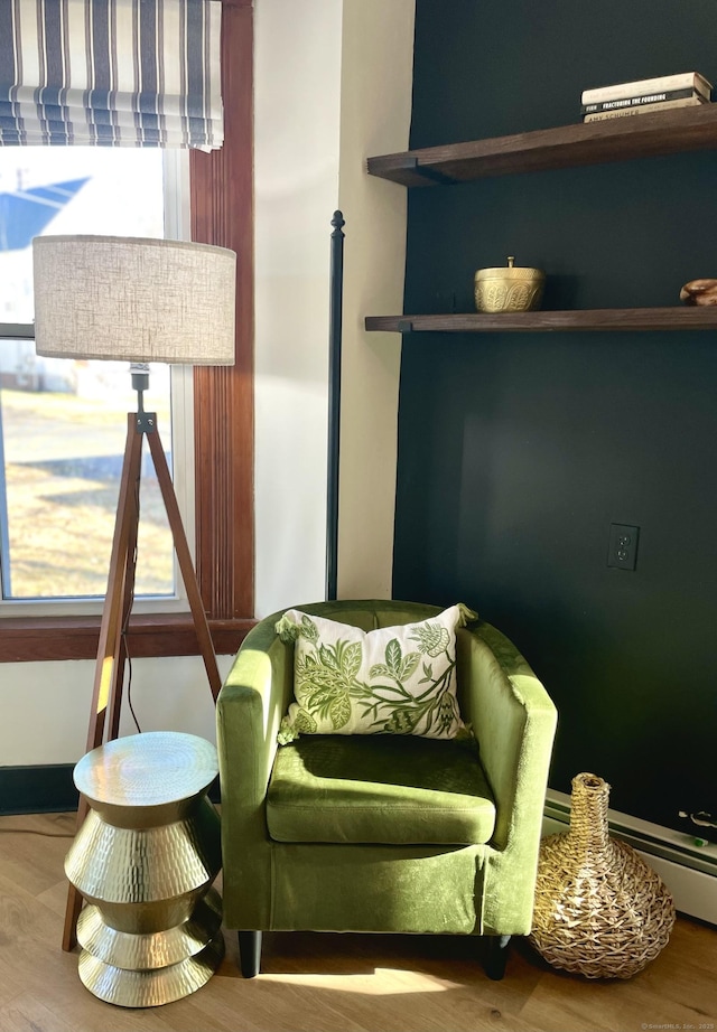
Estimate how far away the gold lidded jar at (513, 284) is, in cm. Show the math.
Edge pixels: (474, 284), (543, 284)
Actual span ≈ 17.1 cm
Apparent span = 543 - 474 = 69 px
Focal length ≈ 850 px
Depth = focal length * actual span / apparent span = 850 * 17.1 / 69 = 210.7 cm
